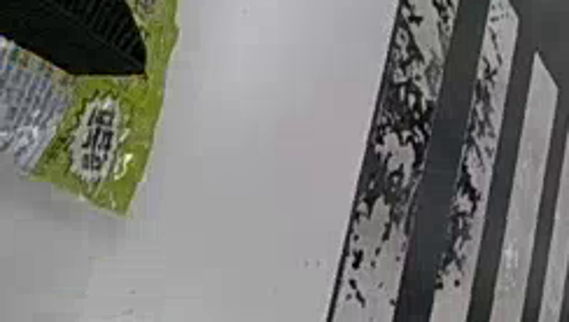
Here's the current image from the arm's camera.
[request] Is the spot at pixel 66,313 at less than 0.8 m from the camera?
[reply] Yep
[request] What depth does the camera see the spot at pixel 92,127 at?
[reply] It's roughly 300 mm from the lens.
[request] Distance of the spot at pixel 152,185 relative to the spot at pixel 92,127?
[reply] The distance is about 86 mm.
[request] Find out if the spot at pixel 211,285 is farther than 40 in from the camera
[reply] Nope
